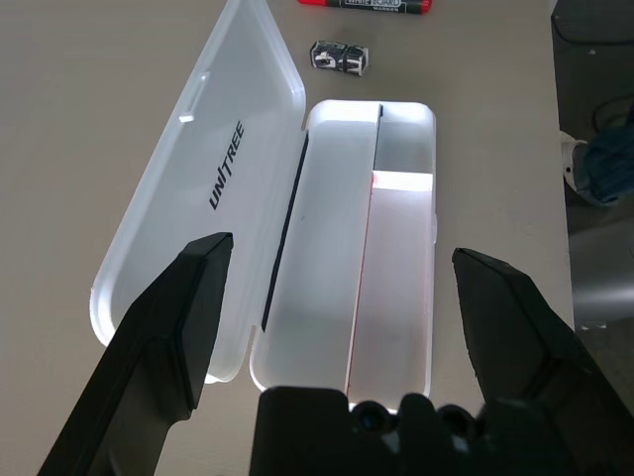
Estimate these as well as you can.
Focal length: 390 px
**Depth of the surface at (155, 311) from the viewer? Use a full sentence.**
In camera coordinates, the surface at (155, 311) has a depth of 8.3cm.

**For this photo, is the surface at (306, 371) or the surface at (398, 232) closer to the camera? Use a full sentence.**
Of the surface at (306, 371) and the surface at (398, 232), the lower depth value goes to the surface at (306, 371).

**what is distance of the surface at (378, 101) to the camera
Use a full sentence.**
The surface at (378, 101) appears at a camera distance of 30.1cm.

**does the surface at (65, 31) sit further than 70cm away from the lens
(Y/N)**
N.

**Work out how far the surface at (95, 218) is from the surface at (65, 31). Use a full sentence.**
The vector from the surface at (95, 218) to the surface at (65, 31) has a length of 30.3cm.

**Less than 69cm between the lens and the surface at (95, 218)? (Y/N)**
Y.

**How far from the camera would you say the surface at (520, 52) is? Use a full sentence.**
From where the picture was taken, the surface at (520, 52) is about 30.1cm away.

**What's the as-the-crow-flies distance from the surface at (520, 52) to the surface at (378, 101)? Use a full sentence.**
A straight line from the surface at (520, 52) to the surface at (378, 101) would be 11.9cm long.

